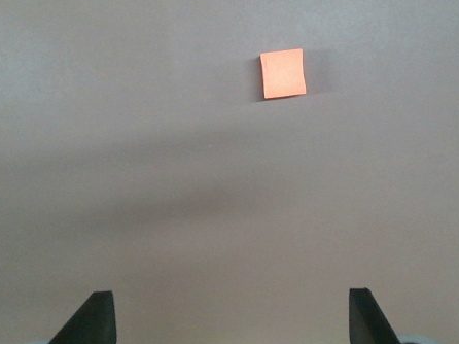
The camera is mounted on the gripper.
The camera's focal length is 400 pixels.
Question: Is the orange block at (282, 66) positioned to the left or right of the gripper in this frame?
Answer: right

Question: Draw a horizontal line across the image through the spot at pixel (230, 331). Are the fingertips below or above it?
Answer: above

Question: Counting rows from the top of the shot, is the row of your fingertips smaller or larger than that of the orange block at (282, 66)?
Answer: larger

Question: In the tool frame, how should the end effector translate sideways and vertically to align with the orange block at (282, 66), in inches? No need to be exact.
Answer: right by 2 in / up by 5 in

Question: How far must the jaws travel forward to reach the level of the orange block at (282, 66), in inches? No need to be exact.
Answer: 16 in

